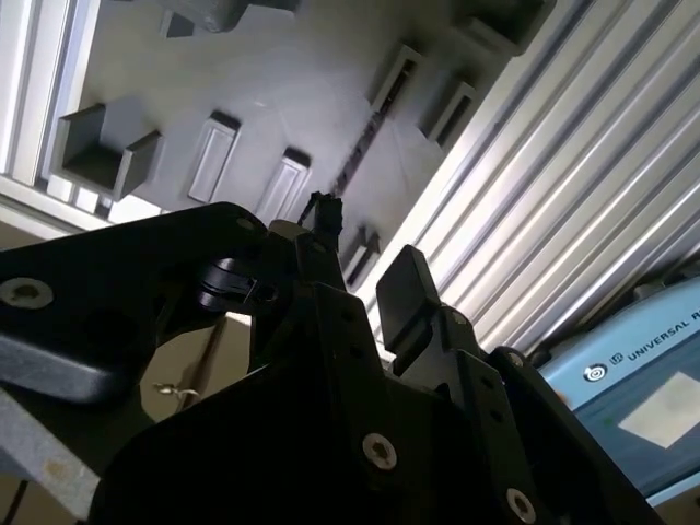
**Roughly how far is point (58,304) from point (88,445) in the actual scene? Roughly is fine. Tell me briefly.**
22 millimeters

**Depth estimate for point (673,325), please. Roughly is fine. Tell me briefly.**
297 millimeters or so.

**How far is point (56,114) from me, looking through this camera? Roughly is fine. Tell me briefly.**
Estimated at 260 millimeters.

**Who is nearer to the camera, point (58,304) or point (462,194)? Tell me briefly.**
Point (58,304) is the nearer one.

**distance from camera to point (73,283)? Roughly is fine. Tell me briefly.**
That's 70 millimeters.

